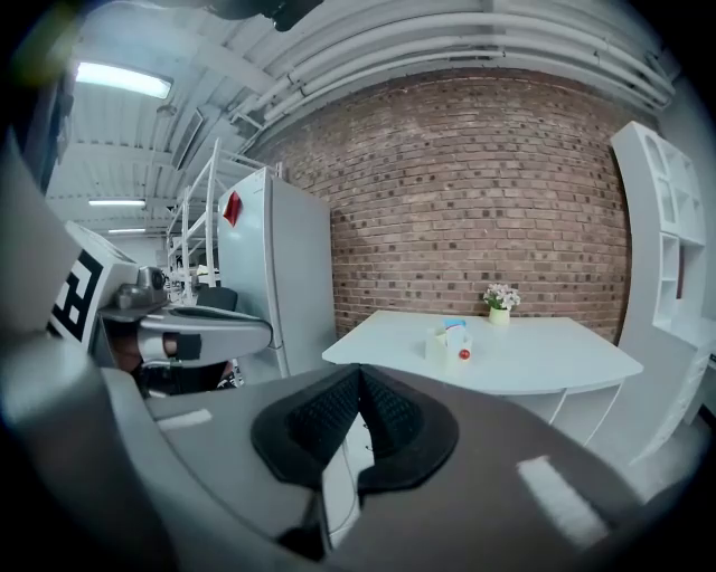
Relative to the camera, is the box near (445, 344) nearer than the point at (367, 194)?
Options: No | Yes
Yes
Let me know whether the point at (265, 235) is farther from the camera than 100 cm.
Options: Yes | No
No
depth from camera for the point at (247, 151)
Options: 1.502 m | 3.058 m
1.502 m
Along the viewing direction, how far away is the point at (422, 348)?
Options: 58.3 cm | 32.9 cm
58.3 cm
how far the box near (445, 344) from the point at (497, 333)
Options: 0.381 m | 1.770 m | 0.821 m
0.381 m
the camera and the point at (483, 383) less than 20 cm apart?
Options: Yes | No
No
